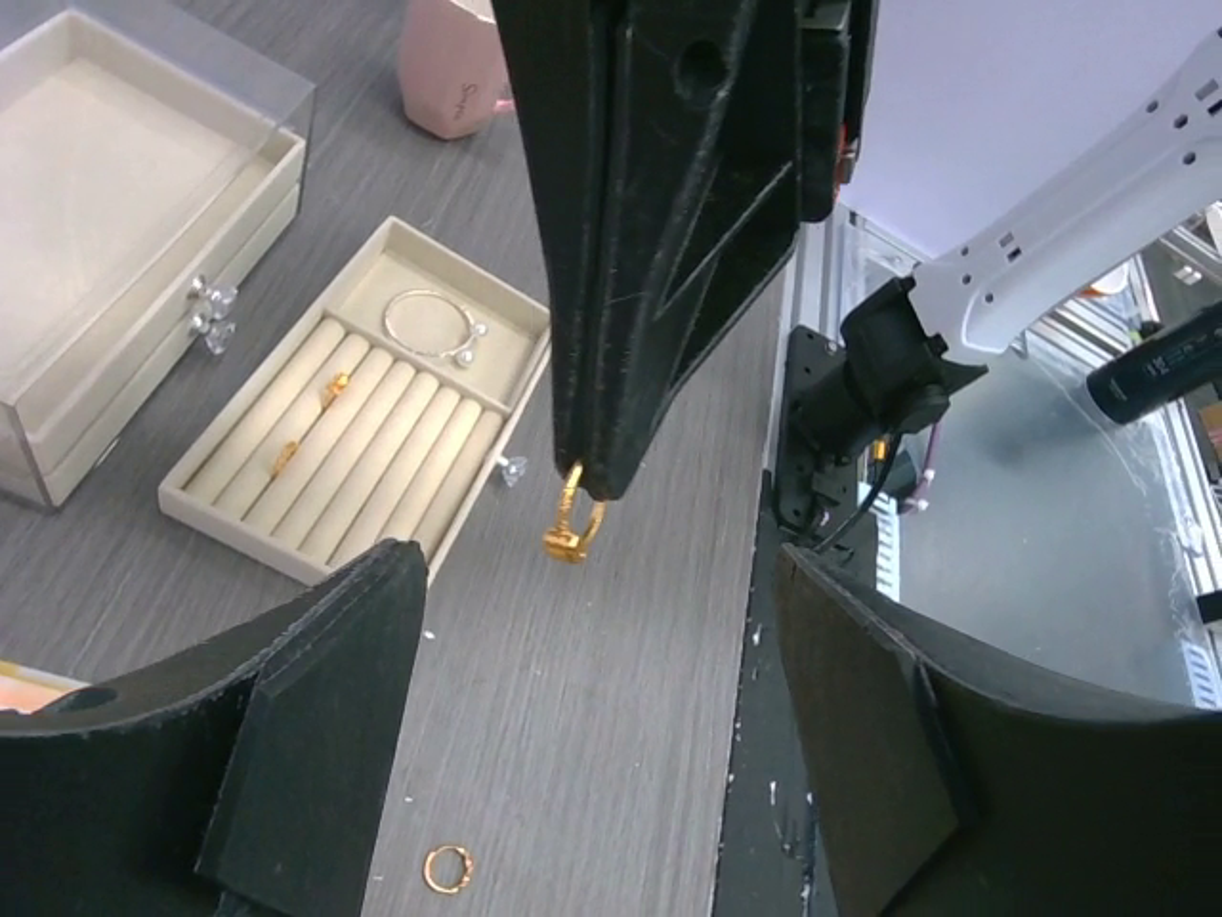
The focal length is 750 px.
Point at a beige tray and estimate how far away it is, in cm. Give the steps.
Position in the image: (392, 463)
Edge pixels: (268, 358), (481, 486)
Apparent size = sqrt((481 - 268)^2 + (486 - 358)^2) = 249 px
Actual size ≈ 13.3 cm
Distance from the camera = focal length * actual size / apparent size = 750 * 13.3 / 249 = 40.1 cm
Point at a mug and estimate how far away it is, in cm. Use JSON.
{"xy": [451, 62], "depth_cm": 50.2}
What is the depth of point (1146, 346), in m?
0.799
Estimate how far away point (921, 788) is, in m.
0.079
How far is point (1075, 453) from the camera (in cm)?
77.0
